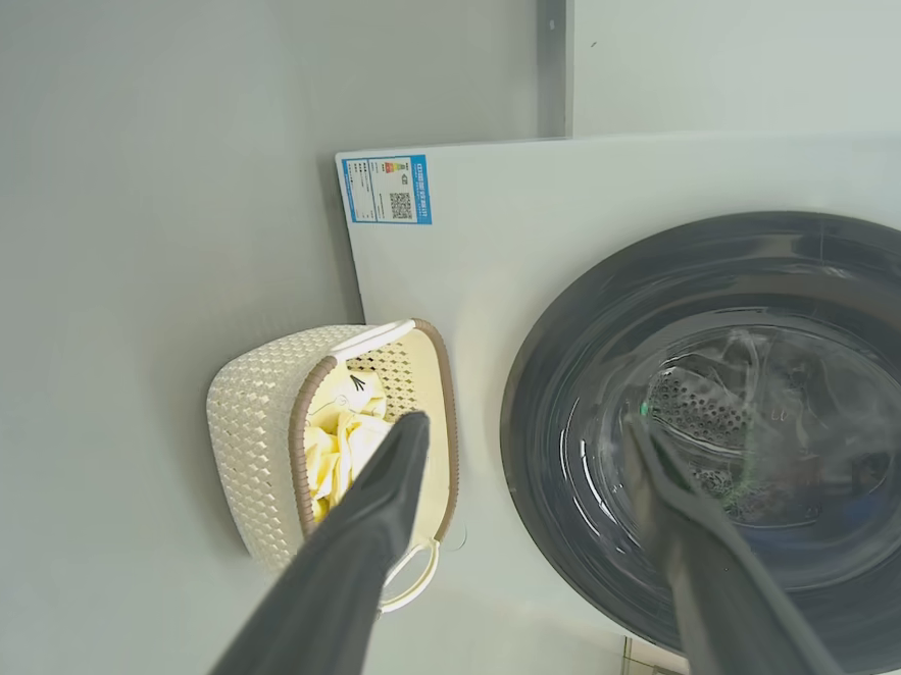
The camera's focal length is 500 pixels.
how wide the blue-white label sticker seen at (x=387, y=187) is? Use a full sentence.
The blue-white label sticker seen at (x=387, y=187) is approximately 0.066 meters in width.
